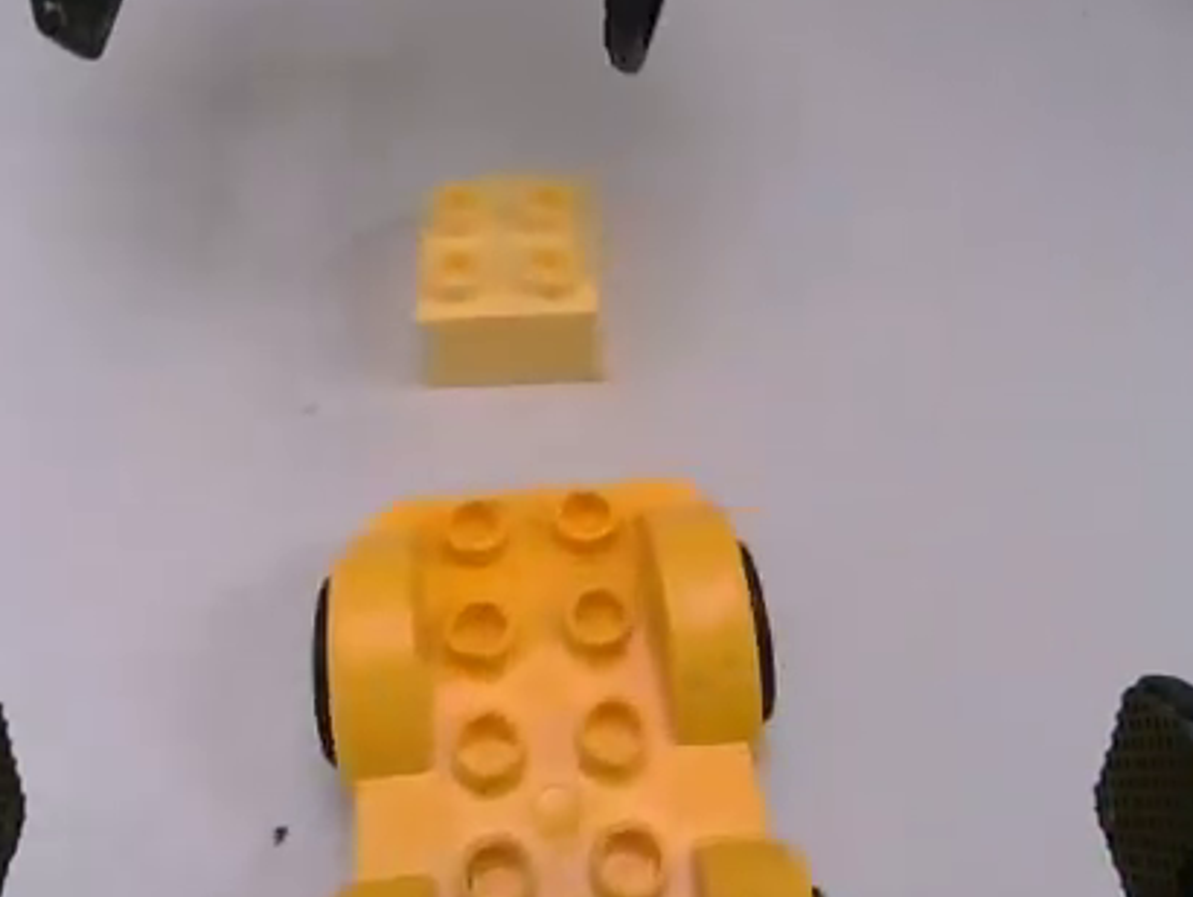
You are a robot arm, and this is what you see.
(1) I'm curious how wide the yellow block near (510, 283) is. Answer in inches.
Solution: 1.3
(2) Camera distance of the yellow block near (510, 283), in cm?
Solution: 20.6
